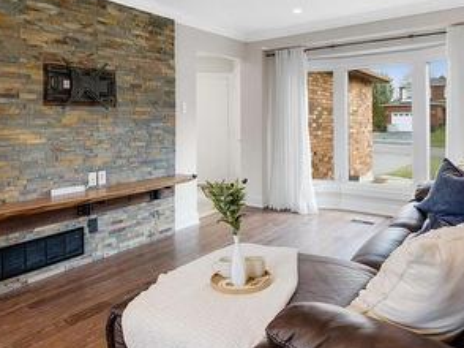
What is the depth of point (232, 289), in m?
1.662
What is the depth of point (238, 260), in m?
1.663
